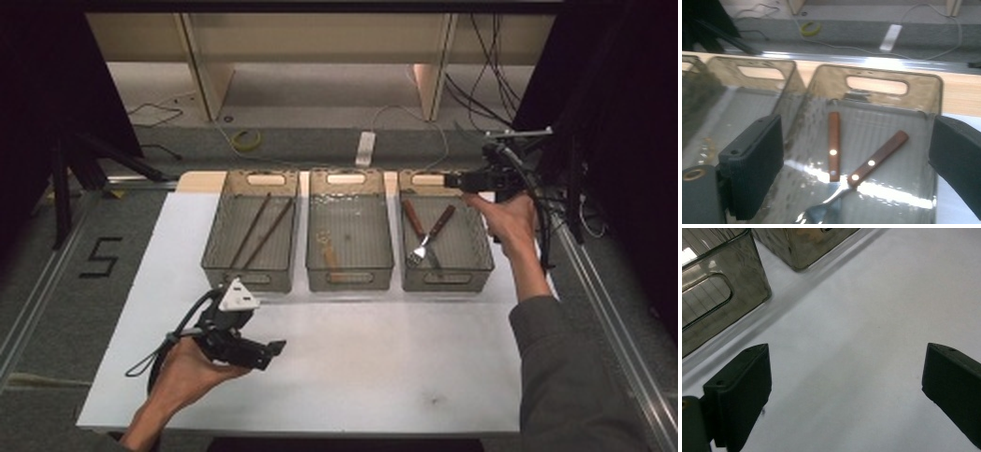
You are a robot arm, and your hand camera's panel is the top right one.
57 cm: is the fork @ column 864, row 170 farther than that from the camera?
no
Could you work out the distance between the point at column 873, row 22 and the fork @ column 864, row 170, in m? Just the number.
1.421
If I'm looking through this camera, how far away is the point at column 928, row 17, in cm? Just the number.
137.2
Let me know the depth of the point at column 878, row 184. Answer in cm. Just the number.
24.8
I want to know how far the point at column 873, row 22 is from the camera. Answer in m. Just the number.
1.455
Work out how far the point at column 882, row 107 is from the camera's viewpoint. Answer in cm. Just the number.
30.6
